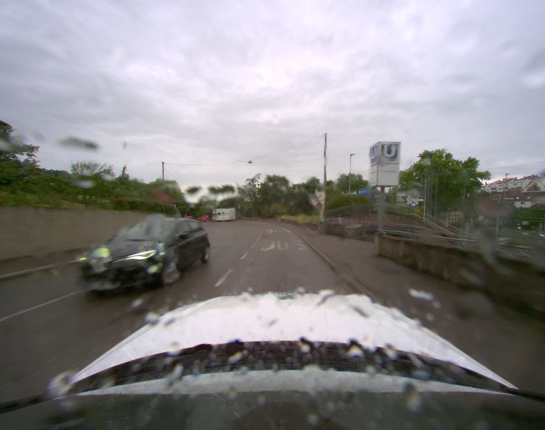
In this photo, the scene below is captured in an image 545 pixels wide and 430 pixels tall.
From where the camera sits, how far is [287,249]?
9.58m

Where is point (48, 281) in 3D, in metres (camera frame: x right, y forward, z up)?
(-5.49, 5.22, -1.62)

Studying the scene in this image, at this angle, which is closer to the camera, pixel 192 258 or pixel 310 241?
pixel 192 258

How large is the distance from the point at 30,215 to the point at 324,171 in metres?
18.6

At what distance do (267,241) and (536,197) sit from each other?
67.7ft

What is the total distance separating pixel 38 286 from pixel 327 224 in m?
15.7

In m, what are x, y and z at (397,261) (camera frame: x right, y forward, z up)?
(3.72, 6.13, -1.38)

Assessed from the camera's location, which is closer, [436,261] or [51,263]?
[436,261]

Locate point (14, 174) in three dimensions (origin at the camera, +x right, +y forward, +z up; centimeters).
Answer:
(-1508, 1245, 236)

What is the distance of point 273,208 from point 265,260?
3302 cm

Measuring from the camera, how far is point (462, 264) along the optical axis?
12.8 ft

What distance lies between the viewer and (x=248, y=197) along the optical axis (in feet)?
182

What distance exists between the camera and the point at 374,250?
24.8 ft

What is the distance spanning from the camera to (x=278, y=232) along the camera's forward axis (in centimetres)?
1969

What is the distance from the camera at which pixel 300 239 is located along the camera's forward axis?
13.6m

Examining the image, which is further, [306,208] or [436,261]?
[306,208]

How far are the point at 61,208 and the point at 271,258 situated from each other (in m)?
8.94

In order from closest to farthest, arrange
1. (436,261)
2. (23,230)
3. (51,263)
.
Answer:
(436,261), (51,263), (23,230)

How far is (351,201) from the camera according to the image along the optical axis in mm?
20290

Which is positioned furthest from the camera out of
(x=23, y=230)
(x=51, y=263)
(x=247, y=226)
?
(x=247, y=226)

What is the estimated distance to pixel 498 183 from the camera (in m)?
17.3

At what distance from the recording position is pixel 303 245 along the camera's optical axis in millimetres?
10979

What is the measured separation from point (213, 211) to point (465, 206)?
44480 mm
